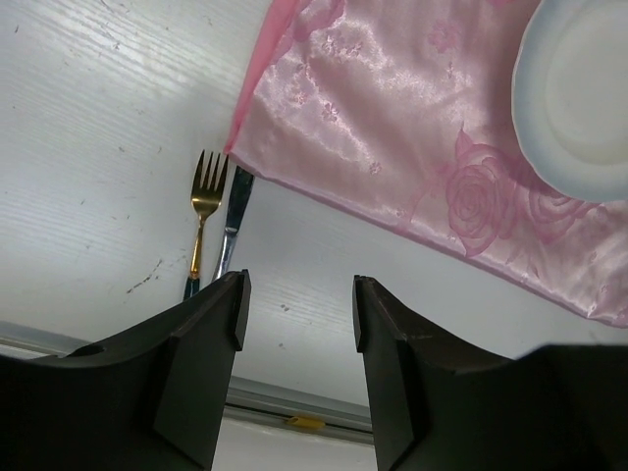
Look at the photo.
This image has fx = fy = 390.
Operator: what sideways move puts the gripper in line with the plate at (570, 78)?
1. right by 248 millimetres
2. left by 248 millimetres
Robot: 1
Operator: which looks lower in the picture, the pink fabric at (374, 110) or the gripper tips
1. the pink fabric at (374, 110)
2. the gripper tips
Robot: 2
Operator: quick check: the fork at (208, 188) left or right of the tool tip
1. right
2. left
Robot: 2
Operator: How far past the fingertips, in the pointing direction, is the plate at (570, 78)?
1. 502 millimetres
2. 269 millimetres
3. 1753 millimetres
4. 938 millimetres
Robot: 2
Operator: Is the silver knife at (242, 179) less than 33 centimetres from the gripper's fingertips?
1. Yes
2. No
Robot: 1
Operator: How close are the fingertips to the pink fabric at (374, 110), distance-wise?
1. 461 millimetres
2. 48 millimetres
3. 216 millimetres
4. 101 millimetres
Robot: 3
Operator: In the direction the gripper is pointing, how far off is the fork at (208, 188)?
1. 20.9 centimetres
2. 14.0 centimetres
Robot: 2
